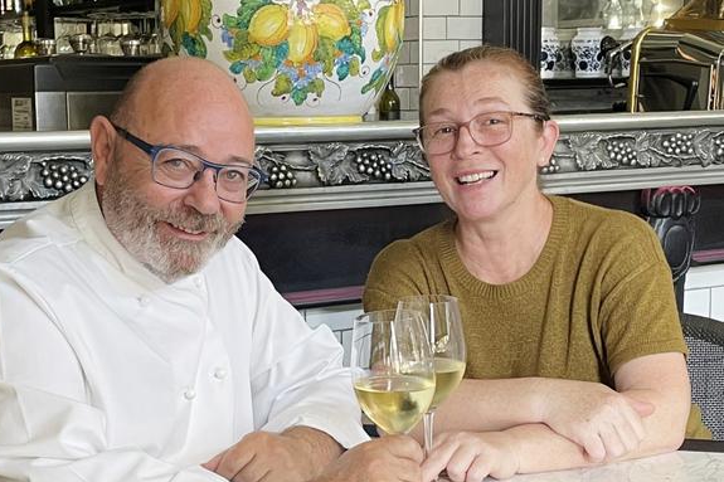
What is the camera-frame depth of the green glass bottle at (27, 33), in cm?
610.4
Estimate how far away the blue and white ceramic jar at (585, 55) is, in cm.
528.1
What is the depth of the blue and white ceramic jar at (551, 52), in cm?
522.7
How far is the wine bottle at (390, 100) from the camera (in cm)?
392.4
